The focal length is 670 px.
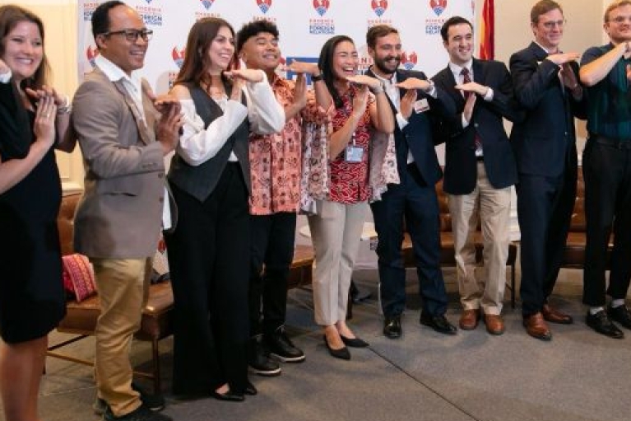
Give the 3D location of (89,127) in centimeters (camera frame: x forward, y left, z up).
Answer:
(243, 80, 30)

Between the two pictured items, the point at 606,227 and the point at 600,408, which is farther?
the point at 606,227

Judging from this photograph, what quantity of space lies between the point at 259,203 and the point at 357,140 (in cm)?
65

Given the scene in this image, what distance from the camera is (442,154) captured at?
19.8 ft

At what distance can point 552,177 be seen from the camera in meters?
3.63

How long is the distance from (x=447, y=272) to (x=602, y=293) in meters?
1.66

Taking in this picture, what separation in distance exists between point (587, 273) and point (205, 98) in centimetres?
241

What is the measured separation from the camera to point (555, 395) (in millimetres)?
2974

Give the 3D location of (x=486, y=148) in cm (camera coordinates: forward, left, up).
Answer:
(366, -96, 34)

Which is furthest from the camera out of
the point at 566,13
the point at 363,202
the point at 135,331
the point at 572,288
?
the point at 566,13

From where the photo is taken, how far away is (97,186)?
8.18ft

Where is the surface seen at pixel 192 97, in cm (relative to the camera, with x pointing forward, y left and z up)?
(276, 50, 46)

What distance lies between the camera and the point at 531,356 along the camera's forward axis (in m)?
3.45

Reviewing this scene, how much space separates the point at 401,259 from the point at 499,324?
2.23 ft

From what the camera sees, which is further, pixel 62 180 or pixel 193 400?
pixel 62 180

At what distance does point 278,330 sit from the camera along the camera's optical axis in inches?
139

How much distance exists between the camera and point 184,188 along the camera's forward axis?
277cm

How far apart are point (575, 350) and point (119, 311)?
234 cm

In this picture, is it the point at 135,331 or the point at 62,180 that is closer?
the point at 135,331

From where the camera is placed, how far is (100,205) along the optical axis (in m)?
2.49

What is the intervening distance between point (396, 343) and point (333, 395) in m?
0.72

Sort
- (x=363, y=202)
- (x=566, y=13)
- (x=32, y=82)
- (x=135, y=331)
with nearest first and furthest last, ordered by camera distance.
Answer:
(x=32, y=82) < (x=135, y=331) < (x=363, y=202) < (x=566, y=13)

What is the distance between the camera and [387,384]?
10.4 feet
